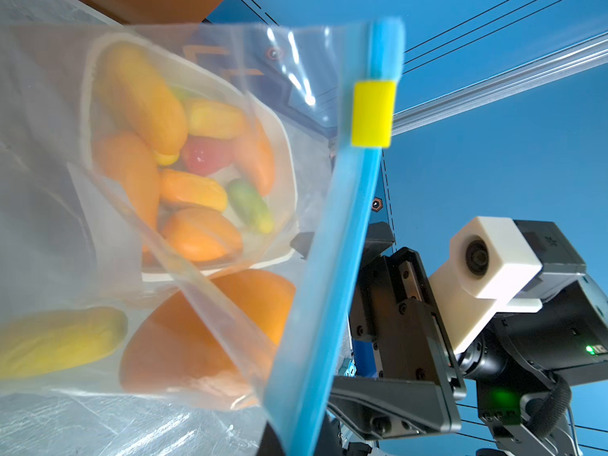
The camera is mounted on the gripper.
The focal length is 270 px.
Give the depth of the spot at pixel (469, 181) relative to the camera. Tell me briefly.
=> Looking through the camera, the spot at pixel (469, 181) is about 74.7 cm away.
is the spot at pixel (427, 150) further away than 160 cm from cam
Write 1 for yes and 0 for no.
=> 0
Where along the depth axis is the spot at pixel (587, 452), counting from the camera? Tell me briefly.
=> The z-distance from the camera to the spot at pixel (587, 452) is 61.3 cm.
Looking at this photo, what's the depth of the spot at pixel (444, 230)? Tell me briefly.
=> The spot at pixel (444, 230) is at a depth of 78.1 cm.
